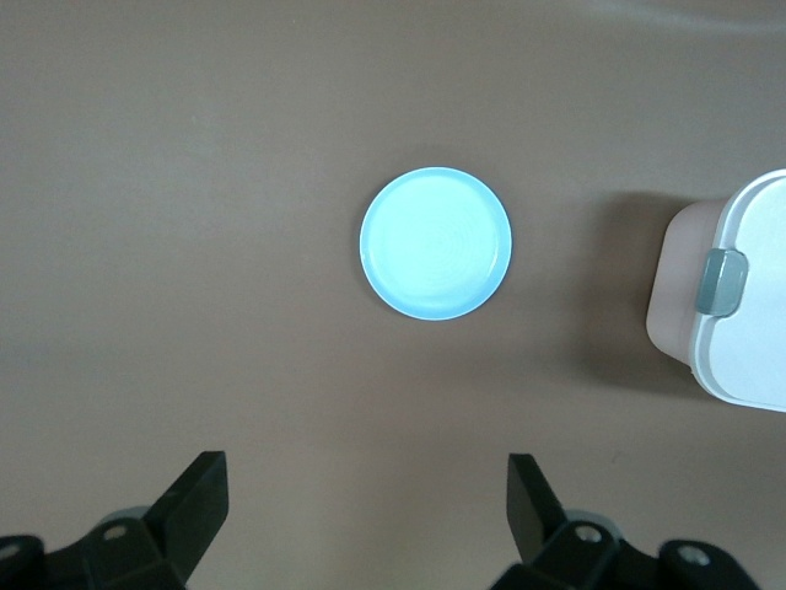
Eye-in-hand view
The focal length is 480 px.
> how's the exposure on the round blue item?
Very bright, close to washed out
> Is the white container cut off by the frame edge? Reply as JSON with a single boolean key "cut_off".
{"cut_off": true}
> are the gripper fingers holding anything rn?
No, nothing between them
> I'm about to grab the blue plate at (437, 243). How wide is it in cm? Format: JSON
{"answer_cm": 19}
